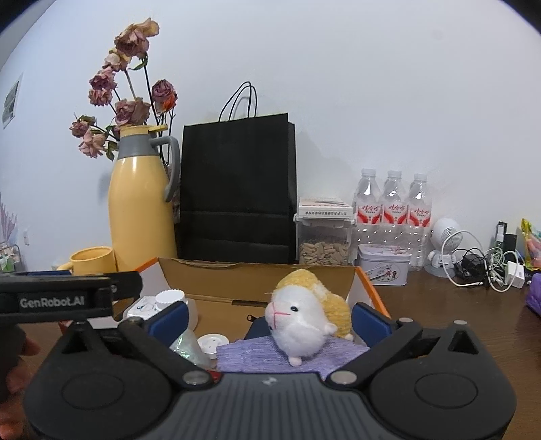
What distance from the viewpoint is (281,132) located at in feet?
1.442

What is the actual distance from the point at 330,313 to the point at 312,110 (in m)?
0.466

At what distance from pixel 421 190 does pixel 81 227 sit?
112.5cm

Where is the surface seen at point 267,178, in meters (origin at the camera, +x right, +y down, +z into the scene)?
(-0.007, -0.125, 0.473)

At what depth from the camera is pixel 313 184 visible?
1.854 ft

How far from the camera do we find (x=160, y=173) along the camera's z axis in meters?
0.429

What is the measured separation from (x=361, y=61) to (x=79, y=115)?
99.2 centimetres

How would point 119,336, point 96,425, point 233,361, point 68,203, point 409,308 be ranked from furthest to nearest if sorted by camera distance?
point 68,203 > point 409,308 > point 233,361 > point 119,336 > point 96,425

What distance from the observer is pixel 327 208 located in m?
0.420

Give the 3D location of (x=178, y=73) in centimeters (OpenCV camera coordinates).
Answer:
(-26.4, -48.2, 55.9)

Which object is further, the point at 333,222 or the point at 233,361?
the point at 333,222

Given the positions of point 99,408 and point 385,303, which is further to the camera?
point 385,303

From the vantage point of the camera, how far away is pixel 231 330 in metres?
0.314

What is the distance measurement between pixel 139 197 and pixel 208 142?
0.631 feet

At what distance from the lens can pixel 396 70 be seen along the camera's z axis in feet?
1.449

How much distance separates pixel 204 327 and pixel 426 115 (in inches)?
25.02

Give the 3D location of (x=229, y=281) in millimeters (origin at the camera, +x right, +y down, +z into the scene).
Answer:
(-64, 58, 381)

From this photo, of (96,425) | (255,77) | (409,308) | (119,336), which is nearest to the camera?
(96,425)

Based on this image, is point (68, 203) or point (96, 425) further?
point (68, 203)

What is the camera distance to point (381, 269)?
44.1cm

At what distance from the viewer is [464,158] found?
454 mm

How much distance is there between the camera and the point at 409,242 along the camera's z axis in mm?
497

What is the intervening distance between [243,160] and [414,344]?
0.467 meters
